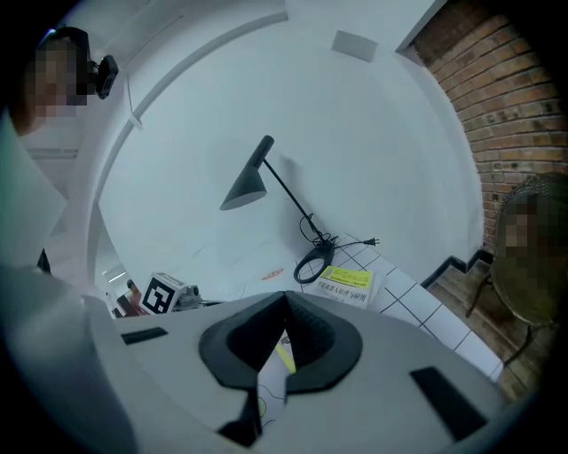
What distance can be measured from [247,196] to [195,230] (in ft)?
1.560

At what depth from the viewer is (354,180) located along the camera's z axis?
0.538 meters

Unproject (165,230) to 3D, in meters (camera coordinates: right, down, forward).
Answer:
(-0.720, 0.036, 0.649)

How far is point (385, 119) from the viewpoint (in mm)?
463

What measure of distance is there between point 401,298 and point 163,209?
1.053 m

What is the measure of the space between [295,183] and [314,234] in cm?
24.2

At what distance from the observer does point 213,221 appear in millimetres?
615

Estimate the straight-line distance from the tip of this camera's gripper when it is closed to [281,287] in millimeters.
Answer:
407

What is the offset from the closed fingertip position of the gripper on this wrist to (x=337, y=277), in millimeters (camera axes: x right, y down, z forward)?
(149, 90, 225)

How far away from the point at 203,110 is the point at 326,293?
95.5cm

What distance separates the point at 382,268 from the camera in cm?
28.1

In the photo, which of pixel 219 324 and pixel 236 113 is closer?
pixel 219 324

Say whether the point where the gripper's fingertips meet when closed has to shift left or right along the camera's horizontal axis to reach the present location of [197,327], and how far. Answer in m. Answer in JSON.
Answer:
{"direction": "left", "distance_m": 0.037}

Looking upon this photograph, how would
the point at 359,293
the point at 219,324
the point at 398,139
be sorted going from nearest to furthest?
the point at 219,324
the point at 359,293
the point at 398,139

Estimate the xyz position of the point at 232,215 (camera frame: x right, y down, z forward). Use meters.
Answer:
(-0.249, -0.043, 0.604)

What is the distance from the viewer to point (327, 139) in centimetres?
51.3

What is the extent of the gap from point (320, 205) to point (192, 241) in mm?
694

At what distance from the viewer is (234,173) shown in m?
0.565

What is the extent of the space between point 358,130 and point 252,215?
63.4 centimetres

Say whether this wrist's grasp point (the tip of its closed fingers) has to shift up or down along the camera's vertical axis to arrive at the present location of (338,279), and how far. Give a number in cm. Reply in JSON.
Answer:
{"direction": "down", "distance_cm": 9.3}

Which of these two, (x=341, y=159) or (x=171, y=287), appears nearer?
(x=171, y=287)

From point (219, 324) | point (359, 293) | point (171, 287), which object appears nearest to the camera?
point (219, 324)

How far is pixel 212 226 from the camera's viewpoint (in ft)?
2.035

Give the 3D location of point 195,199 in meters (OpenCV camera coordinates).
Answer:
(-0.452, -0.132, 0.599)

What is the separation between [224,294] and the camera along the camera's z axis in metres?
0.691

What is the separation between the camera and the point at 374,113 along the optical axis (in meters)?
0.463

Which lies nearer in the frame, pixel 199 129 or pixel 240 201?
pixel 240 201
